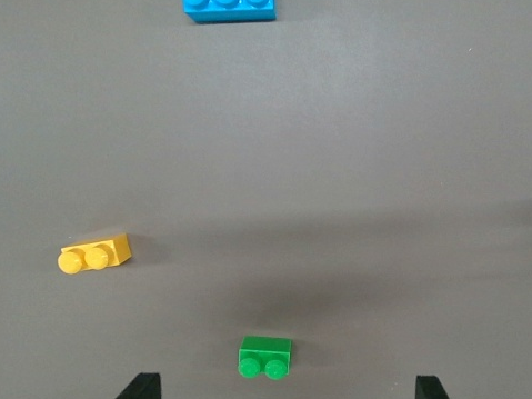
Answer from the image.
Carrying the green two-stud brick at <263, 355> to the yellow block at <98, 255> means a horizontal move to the left in the frame.
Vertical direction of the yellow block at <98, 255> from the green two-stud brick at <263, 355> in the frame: up
